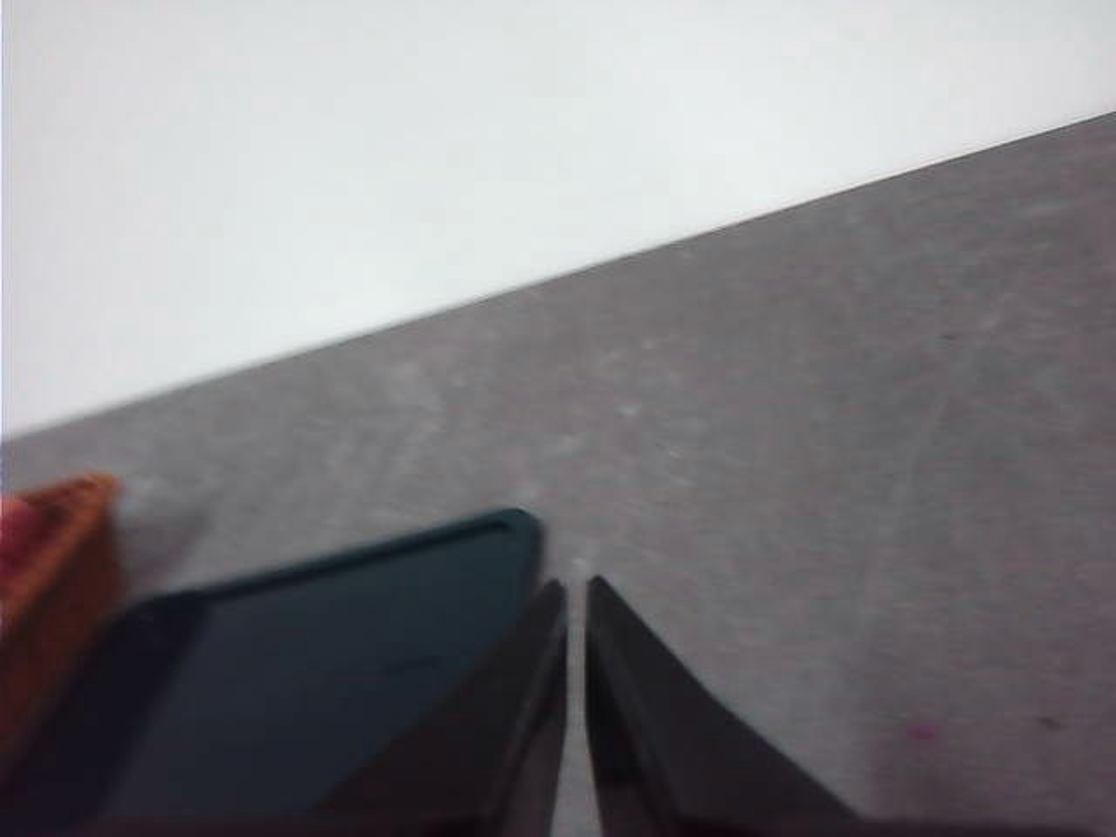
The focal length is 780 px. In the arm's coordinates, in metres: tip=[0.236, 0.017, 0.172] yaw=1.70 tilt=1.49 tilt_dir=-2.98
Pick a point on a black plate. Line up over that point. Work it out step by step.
Black plate: at (307, 689)
Spot straight below the gripper: below the picture
Error right in the picture ~ -0.179 m
Error up in the picture ~ 0.173 m
Picture right, in the arm's axes = (cos(yaw), sin(yaw)) = (cos(1.70), sin(1.70)) = (-0.129, 0.992)
Picture up, in the arm's axes = (-sin(yaw), cos(yaw)) = (-0.992, -0.129)
Move = error right * picture right + error up * picture up = -0.179 * (-0.129, 0.992) + 0.173 * (-0.992, -0.129) = (-0.149, -0.200) m
Target = tip + move = (0.236, 0.017) + (-0.149, -0.200) = (0.087, -0.183) m
Length of the move = sqrt((-0.149)**2 + (-0.200)**2) = 0.249 m
Lined up before the move (within 0.02 m)? 0.249 >= 0.02, so no
